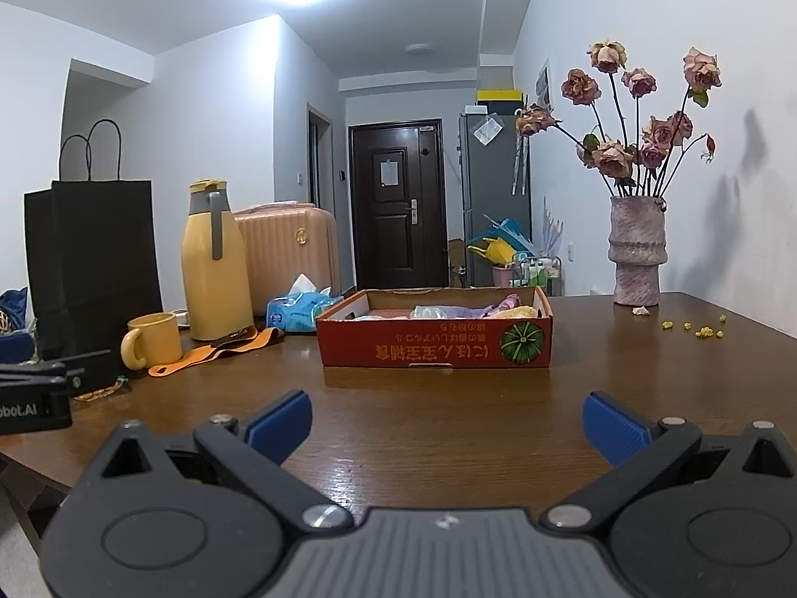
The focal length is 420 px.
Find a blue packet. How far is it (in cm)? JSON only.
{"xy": [294, 312], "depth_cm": 74.8}
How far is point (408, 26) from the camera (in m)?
3.254
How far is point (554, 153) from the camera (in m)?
2.447
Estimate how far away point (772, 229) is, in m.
0.612
